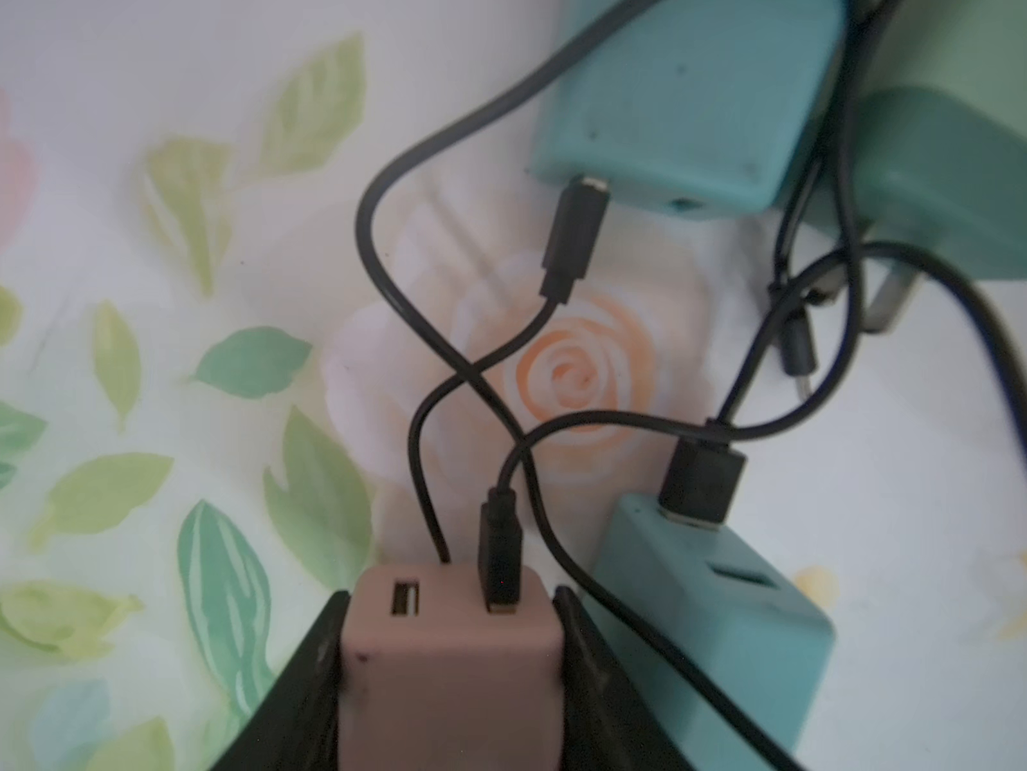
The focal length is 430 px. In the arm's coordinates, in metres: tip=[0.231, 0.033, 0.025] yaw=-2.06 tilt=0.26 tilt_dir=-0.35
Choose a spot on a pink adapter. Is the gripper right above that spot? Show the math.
Pink adapter: at (438, 674)
Going straight down, the gripper lands at: (457, 569)
Offset right in the image ≈ -0.002 m
Offset up in the image ≈ 0.008 m, ignoring height (the point only appears below the landing spot because of the viewpoint)
Image right, in the arm's axes = (cos(yaw), sin(yaw)) = (cos(-2.06), sin(-2.06)) = (-0.470, -0.883)
Image up, in the arm's axes = (-sin(yaw), cos(yaw)) = (0.883, -0.470)
Move = offset right · image right + offset up · image up = -0.002 · (-0.470, -0.883) + 0.008 · (0.883, -0.470) = (0.008, -0.002) m
New position = tip + move = (0.231, 0.033) + (0.008, -0.002) = (0.239, 0.031) m
Distance to move = √(0.008² + (-0.002)²) = 0.008 m
Lined up (within 0.02 m)? 0.008 < 0.02, so yes
